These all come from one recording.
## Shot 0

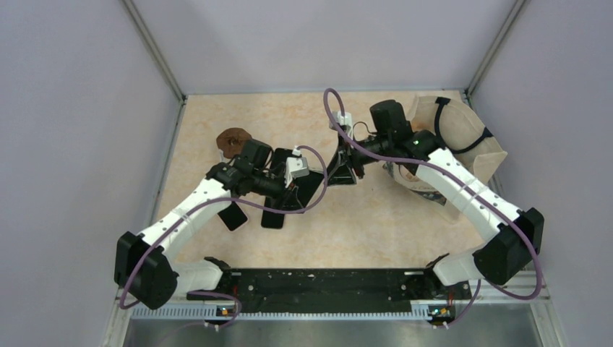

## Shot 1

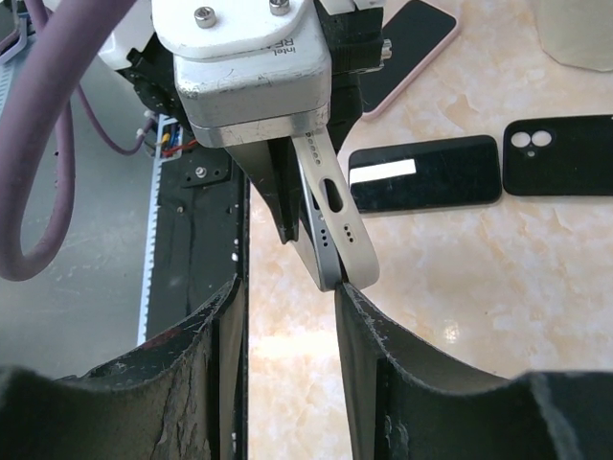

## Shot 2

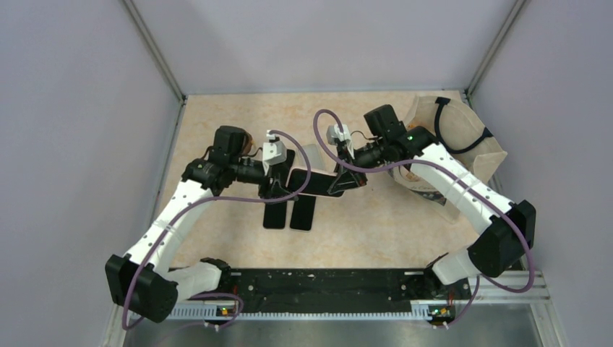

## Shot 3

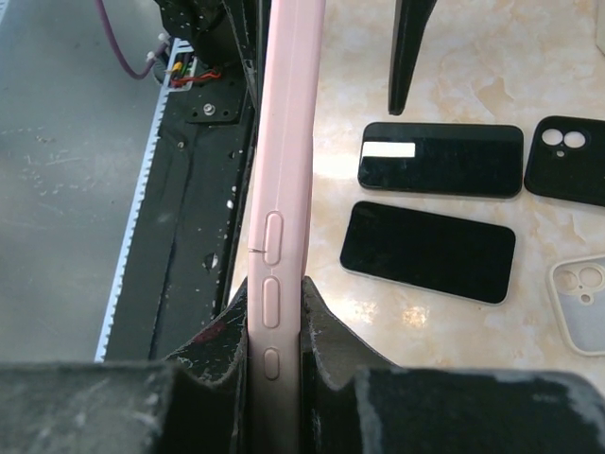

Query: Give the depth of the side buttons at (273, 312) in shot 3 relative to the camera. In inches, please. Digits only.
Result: 3.5
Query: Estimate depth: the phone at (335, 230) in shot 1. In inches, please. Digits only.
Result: 5.6
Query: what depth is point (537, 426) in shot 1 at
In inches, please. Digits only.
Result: 1.3
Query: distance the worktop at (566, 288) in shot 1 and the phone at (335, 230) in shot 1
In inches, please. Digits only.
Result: 11.8
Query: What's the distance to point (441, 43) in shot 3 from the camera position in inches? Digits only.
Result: 17.2
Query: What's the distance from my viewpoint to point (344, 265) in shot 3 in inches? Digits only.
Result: 15.1
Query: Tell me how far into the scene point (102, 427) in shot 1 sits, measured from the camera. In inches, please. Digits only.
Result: 1.8
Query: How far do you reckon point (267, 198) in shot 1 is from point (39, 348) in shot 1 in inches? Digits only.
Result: 18.4
